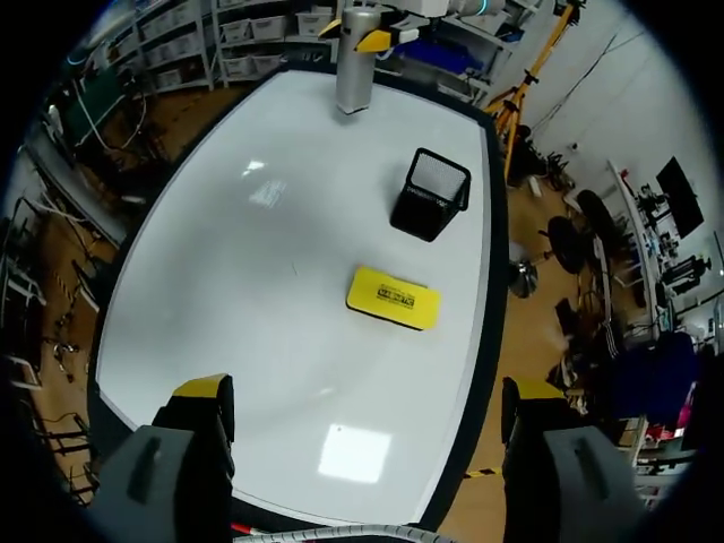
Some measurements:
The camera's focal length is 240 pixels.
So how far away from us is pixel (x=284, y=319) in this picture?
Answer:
About 277mm
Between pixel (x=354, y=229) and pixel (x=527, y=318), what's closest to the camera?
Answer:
Pixel (x=354, y=229)
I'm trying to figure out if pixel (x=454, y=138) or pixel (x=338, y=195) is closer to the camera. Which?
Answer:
Pixel (x=338, y=195)
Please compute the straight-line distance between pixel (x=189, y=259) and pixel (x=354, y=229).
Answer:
About 250mm
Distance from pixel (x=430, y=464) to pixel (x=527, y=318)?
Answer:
About 1360mm
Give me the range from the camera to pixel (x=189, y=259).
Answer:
About 276mm
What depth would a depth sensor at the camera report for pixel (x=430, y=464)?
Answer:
About 244mm
